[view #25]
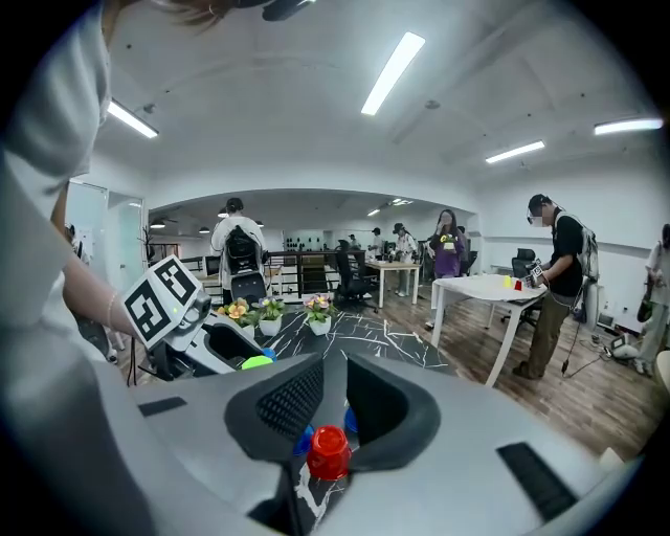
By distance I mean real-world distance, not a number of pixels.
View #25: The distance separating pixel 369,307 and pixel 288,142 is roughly 3.11 m.
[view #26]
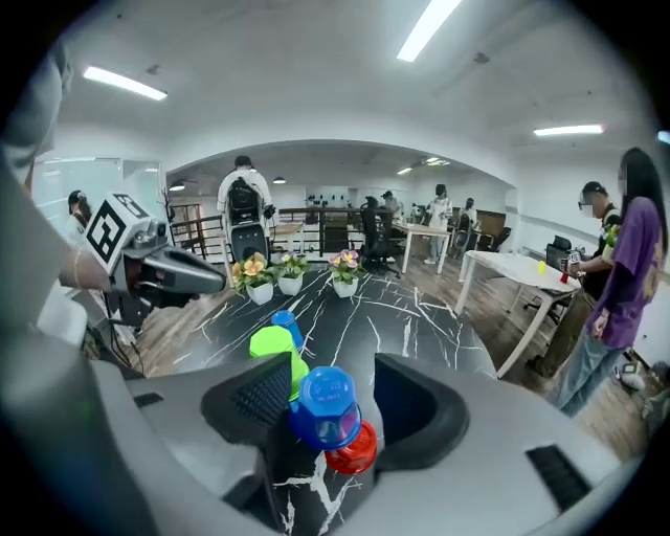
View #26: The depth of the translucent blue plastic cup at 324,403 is 0.10 m.
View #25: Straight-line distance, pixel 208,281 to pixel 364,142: 3.35 m.
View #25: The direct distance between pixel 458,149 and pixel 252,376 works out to 4.52 m.
